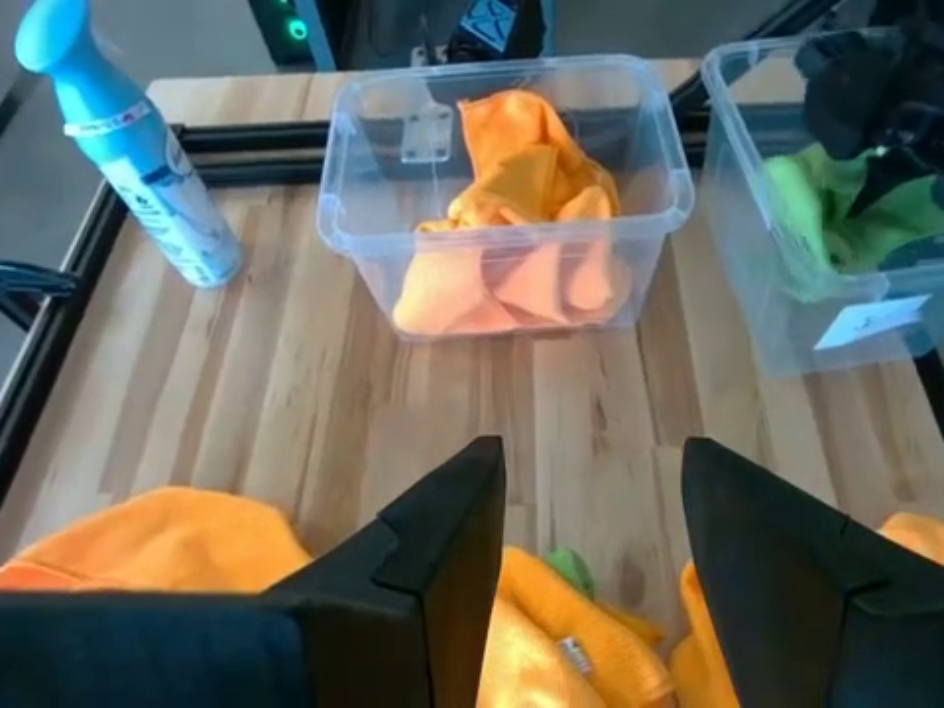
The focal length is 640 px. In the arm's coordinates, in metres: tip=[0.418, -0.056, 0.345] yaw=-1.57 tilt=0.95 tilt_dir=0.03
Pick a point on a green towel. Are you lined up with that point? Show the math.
Green towel: pixel (850, 244)
Where the gripper would land if lowered vertically: (590, 703)
Gap right in the picture ≈ 0.197 m
Gap up in the picture ≈ 0.278 m
Picture right, in the arm's axes = (cos(yaw), sin(yaw)) = (cos(-1.57), sin(-1.57)) = (0.001, -1.000)
Picture up, in the arm's axes = (-sin(yaw), cos(yaw)) = (1.000, 0.001)
Move = gap right · picture right + gap up · picture up = 0.197 · (0.001, -1.000) + 0.278 · (1.000, 0.001) = (0.278, -0.197) m
Goal = tip + move = (0.418, -0.056) + (0.278, -0.197) = (0.696, -0.253) m
Length of the move = √(0.278² + (-0.197)²) = 0.341 m
Lined up (within 0.02 m)? 0.341 ≥ 0.02, so no
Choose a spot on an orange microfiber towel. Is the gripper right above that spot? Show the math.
Orange microfiber towel: pixel (553, 284)
Where the gripper would land if lowered vertically: (590, 703)
Gap right in the picture ≈ -0.017 m
Gap up in the picture ≈ 0.278 m
Picture right, in the arm's axes = (cos(yaw), sin(yaw)) = (cos(-1.57), sin(-1.57)) = (0.001, -1.000)
Picture up, in the arm's axes = (-sin(yaw), cos(yaw)) = (1.000, 0.001)
Move = gap right · picture right + gap up · picture up = -0.017 · (0.001, -1.000) + 0.278 · (1.000, 0.001) = (0.278, 0.017) m
Goal = tip + move = (0.418, -0.056) + (0.278, 0.017) = (0.696, -0.039) m
Length of the move = √(0.278² + 0.017²) = 0.279 m
Lined up (within 0.02 m)? 0.279 ≥ 0.02, so no
